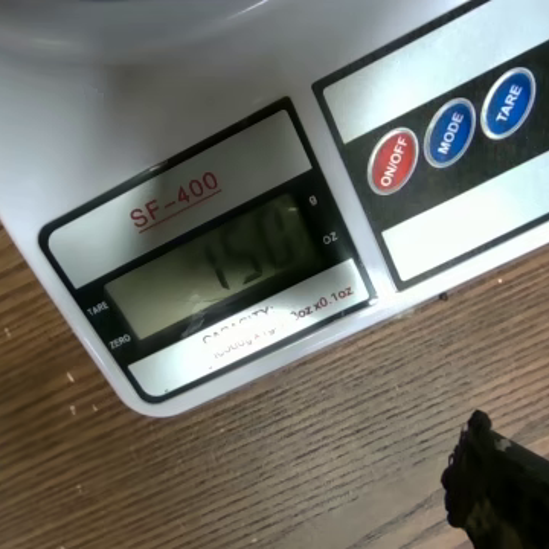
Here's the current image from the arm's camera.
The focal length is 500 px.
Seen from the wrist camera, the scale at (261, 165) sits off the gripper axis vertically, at 45 mm up.
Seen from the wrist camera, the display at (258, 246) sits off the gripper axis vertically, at 25 mm up.
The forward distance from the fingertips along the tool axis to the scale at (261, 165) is 44 mm.
